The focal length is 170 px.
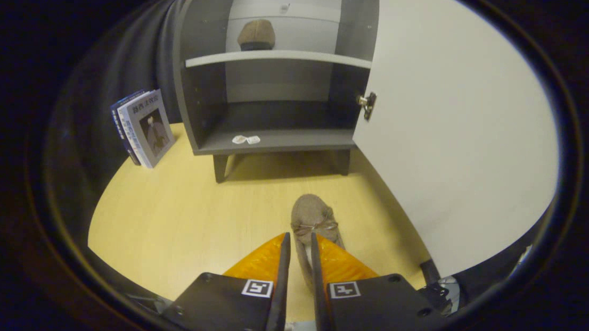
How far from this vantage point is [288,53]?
0.750 ft

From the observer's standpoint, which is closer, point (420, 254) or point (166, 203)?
point (420, 254)

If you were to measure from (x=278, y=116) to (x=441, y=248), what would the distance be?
0.484m

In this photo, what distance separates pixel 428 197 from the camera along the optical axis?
7.04 inches

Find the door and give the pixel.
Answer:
(458, 129)

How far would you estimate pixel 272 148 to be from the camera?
34.5 centimetres

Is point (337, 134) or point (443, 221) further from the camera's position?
point (337, 134)

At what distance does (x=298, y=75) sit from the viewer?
20.39 inches

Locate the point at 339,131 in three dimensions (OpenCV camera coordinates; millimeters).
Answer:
(108, -95, 406)

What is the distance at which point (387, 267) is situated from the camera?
0.813 feet

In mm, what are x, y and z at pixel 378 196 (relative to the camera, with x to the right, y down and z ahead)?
(209, 90, 395)

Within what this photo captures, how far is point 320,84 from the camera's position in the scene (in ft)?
1.798

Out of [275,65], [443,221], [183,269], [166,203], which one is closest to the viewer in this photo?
[443,221]

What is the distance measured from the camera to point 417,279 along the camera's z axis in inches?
8.28

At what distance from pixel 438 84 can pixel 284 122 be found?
1.168ft

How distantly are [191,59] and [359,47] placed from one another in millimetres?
357

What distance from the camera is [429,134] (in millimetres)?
173

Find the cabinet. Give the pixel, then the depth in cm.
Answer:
[277,75], 50.9 cm

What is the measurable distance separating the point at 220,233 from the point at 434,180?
0.387m
